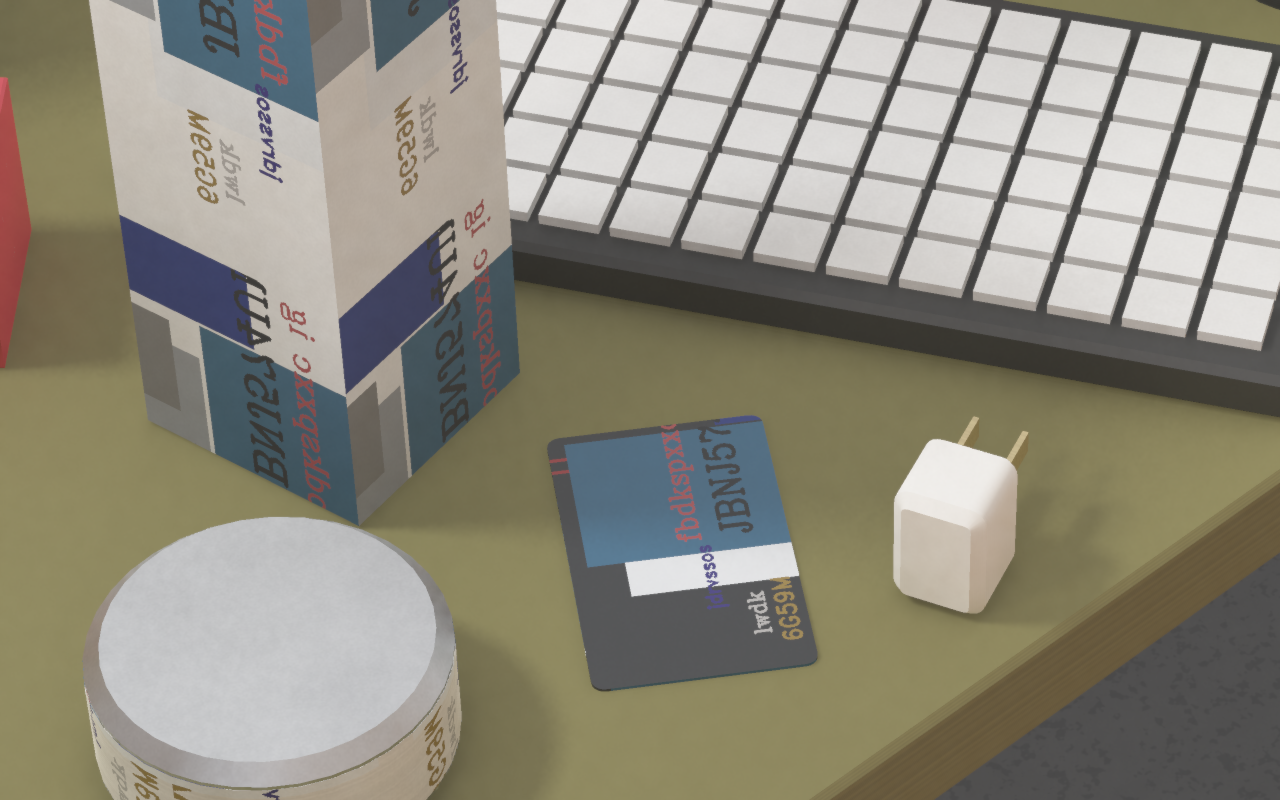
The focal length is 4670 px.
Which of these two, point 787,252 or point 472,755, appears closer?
point 472,755

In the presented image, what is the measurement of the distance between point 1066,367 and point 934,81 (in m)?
0.10

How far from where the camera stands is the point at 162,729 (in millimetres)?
1044

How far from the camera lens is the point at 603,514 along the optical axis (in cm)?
113.7

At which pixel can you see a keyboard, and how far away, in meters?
[911,179], 1.200 meters

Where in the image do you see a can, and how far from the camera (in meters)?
[274,669], 1.056 meters

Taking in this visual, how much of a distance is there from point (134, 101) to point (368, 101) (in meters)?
0.06

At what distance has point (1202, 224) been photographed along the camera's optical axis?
3.884ft

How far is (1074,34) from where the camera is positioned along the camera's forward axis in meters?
1.24

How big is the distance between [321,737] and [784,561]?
0.458ft

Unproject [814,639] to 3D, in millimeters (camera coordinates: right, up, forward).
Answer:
(41, -57, 1105)

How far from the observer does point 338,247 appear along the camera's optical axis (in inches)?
42.41

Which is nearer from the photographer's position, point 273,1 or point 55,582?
point 273,1

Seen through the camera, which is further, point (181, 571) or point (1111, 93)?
point (1111, 93)

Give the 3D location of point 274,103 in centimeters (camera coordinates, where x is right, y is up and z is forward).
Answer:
(-8.2, 6.7, 105.5)

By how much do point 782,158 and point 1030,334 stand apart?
0.09 m

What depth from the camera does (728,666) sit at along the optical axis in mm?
1099

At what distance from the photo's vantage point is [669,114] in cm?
122.1

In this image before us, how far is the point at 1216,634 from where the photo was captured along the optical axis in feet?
7.73
